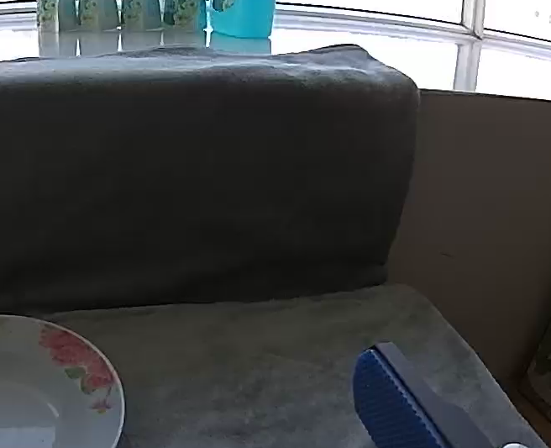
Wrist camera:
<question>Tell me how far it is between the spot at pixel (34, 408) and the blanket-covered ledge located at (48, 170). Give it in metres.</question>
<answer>0.181 m</answer>
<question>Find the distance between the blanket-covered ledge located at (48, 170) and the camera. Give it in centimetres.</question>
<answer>36.8 cm, roughly.</answer>
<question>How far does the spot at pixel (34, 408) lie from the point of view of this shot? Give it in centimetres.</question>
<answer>I'd estimate 30.0 cm.</answer>
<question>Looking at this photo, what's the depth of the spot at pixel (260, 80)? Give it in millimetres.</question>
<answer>401 mm or so.</answer>
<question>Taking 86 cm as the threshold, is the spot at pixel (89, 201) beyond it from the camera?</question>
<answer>nope</answer>
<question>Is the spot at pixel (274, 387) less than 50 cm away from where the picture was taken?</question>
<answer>yep</answer>
